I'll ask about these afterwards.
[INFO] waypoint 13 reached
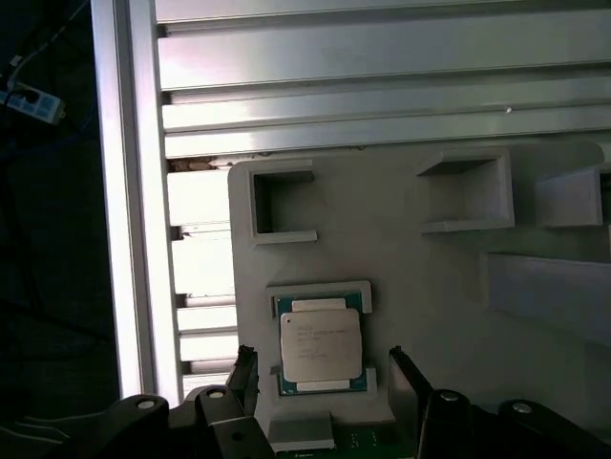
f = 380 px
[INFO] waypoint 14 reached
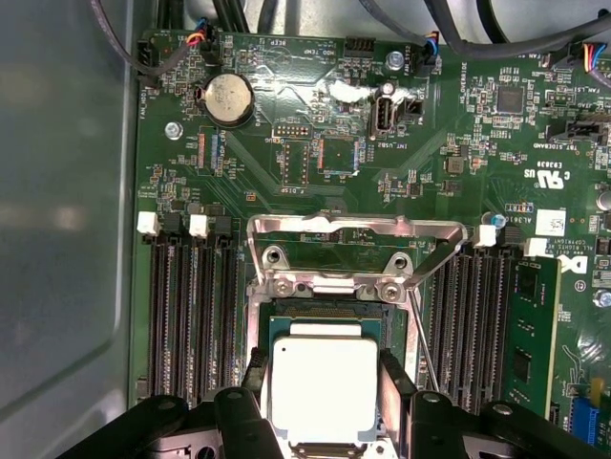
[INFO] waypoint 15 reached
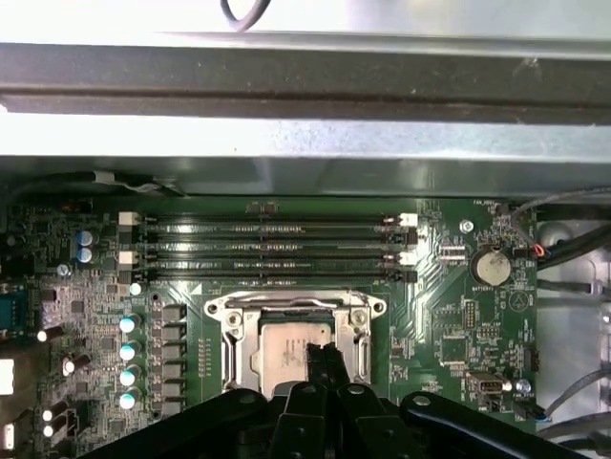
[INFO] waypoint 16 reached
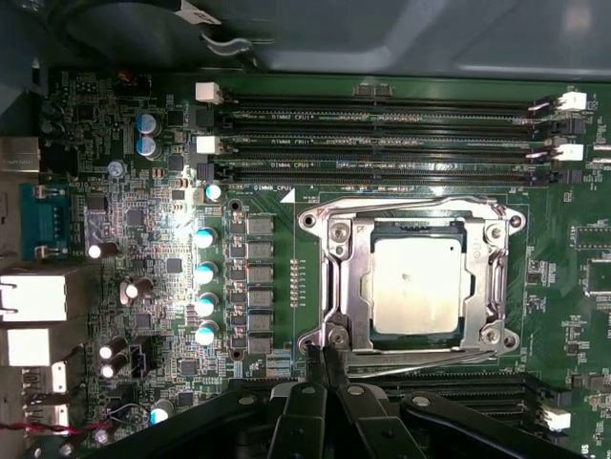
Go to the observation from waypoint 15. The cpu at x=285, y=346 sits 8 inches from the camera.
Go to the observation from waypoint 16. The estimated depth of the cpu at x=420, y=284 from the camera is 7 inches.
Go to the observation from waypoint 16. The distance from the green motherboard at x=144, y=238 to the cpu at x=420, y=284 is 5 inches.
